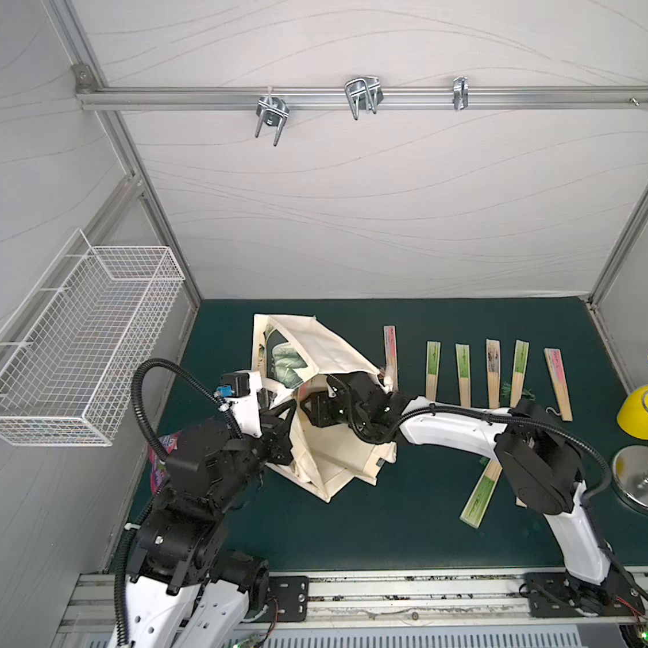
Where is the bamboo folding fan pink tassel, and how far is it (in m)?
(492, 347), 1.124 m
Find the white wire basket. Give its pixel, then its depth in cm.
(120, 301), 79.3 cm
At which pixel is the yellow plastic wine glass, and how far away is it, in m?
(644, 410), 0.687 m
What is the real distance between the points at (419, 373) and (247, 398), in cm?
56.9
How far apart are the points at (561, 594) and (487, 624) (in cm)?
14.6
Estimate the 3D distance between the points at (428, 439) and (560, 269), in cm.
80.0
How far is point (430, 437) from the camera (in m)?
0.63
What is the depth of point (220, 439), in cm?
49.0
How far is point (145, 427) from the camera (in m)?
0.44
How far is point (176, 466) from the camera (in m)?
0.47
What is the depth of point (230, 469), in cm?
50.3
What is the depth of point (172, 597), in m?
0.44
